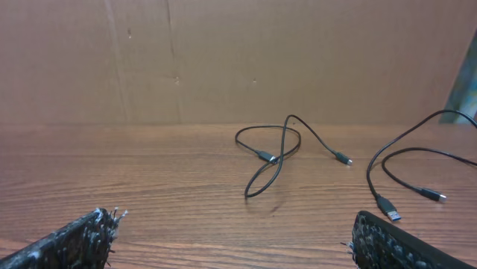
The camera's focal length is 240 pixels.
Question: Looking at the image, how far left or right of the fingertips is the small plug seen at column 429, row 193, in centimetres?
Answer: 29.5 cm to the right

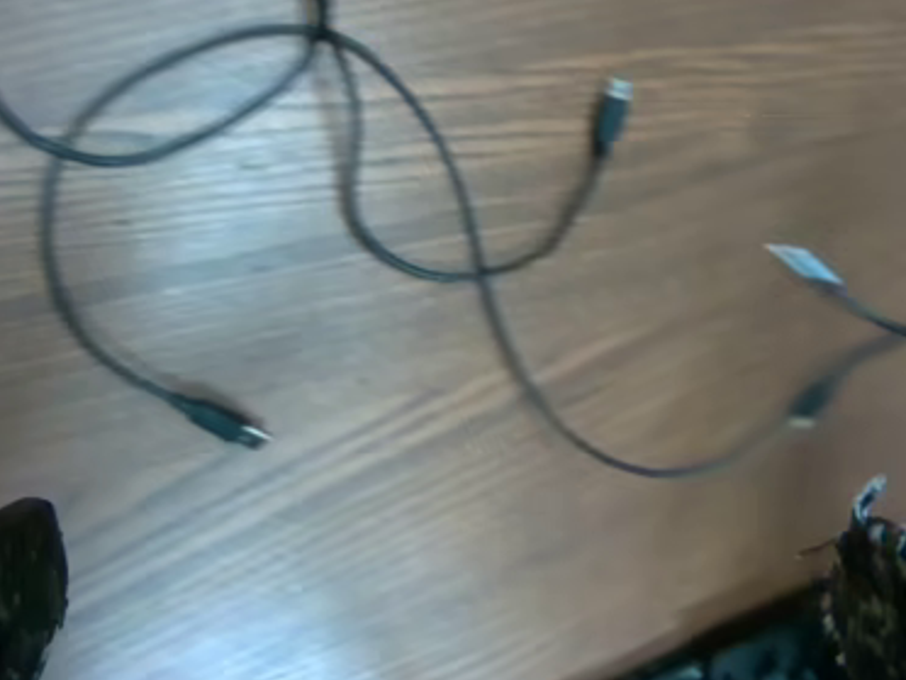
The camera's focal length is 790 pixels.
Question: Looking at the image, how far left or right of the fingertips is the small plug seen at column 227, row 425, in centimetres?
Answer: 11.3 cm to the left

